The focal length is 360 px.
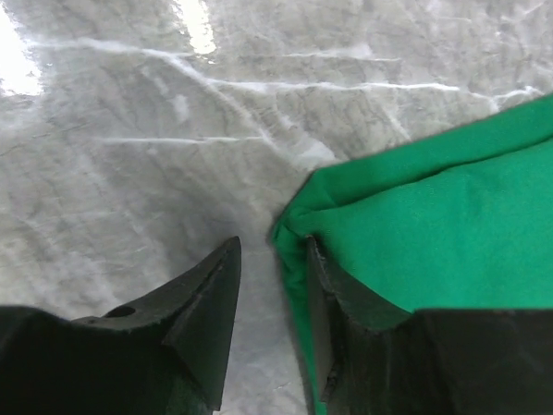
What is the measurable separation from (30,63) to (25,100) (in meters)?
0.011

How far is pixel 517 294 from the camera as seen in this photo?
0.621ft

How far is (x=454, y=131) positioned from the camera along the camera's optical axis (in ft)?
0.542

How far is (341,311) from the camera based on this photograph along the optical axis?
76 millimetres

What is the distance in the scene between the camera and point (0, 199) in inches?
4.79

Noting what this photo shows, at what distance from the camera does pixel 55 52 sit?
0.113 m

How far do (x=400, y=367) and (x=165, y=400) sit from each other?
47 mm

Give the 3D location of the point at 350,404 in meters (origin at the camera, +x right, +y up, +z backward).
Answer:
(0.013, -0.035, -0.064)

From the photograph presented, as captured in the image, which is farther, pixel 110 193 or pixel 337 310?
pixel 110 193

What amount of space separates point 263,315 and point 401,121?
0.355 feet

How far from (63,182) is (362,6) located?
127 mm

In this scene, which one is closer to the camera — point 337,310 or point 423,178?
point 337,310

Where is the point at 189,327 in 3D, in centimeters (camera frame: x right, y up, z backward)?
(-1.7, -2.4, -7.3)

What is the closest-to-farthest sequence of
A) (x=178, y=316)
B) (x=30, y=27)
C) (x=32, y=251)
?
(x=178, y=316) → (x=30, y=27) → (x=32, y=251)

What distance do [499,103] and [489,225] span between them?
6.0 centimetres

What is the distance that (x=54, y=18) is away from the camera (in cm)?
11.0

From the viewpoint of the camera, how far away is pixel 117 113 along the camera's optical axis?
0.406 feet

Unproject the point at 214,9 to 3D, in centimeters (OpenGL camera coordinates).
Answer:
(-2.1, 6.7, -12.2)

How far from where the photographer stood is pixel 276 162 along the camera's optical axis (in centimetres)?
14.7

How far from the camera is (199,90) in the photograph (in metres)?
0.129

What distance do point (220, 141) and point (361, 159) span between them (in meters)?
0.061

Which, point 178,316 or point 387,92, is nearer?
point 178,316

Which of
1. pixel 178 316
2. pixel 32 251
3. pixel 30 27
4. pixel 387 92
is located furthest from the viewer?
pixel 387 92
